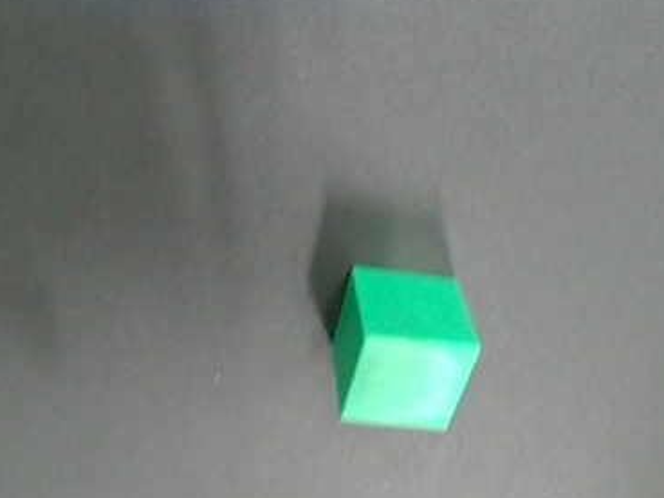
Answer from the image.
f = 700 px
Prompt: Say which is more distant from the camera: the green cube at (406, 352) or the spot at (94, 370).
Response: the spot at (94, 370)

Prompt: I want the one farther from the camera, the spot at (580, 442) or the spot at (165, 125).
Response: the spot at (580, 442)

Prompt: How far is the spot at (18, 446) from me, looking through this camera? Answer in m.
Response: 0.256 m

Prompt: does the camera sit more than 0.1 m from the spot at (251, 121)
True or false?
Response: true

Prompt: closer to camera: the spot at (145, 453) or the spot at (538, 46)?
Response: the spot at (538, 46)

